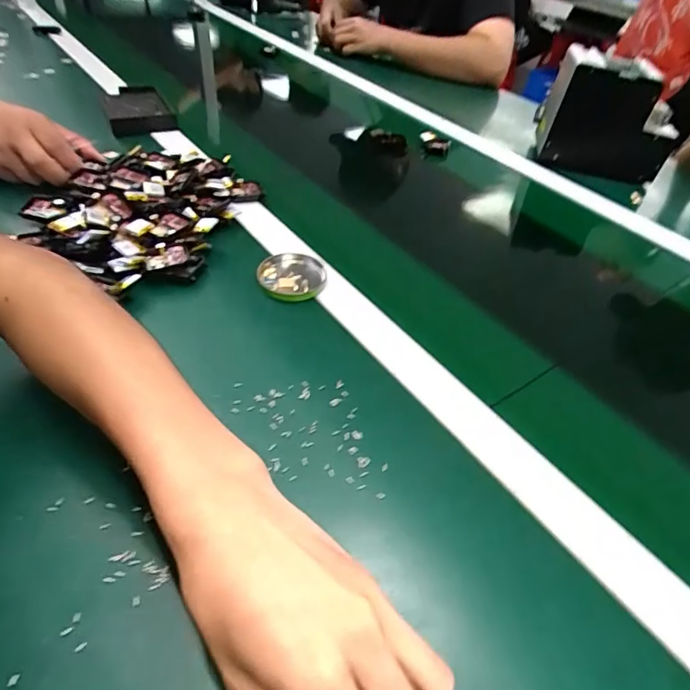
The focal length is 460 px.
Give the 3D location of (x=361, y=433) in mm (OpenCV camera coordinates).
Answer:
(12, 64, 340)

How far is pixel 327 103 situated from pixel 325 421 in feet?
3.052

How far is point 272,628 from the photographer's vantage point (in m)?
0.176

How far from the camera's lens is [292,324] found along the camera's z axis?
422 millimetres

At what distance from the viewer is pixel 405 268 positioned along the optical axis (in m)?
0.578

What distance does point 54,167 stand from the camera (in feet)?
1.669

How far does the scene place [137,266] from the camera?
1.403ft

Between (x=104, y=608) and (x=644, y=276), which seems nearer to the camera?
(x=104, y=608)

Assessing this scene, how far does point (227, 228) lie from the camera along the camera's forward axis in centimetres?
50.0

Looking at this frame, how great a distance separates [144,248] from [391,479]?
0.312m

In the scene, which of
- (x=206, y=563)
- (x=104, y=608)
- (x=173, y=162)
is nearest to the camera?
(x=206, y=563)

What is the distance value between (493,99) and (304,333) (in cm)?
98.0

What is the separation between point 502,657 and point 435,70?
1019mm

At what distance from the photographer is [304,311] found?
1.414 feet

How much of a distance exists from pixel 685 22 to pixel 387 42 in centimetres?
202.4

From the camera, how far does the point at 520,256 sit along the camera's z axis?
82.4 cm

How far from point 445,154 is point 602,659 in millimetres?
696

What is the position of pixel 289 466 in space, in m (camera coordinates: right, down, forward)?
(-0.037, 0.082, 0.318)

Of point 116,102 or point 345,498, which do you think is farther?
point 116,102

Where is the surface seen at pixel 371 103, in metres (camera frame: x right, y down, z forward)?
(0.053, -0.481, 0.919)

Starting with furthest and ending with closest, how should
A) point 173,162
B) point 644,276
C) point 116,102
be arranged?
point 644,276 → point 116,102 → point 173,162

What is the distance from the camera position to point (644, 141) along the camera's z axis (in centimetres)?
68.8
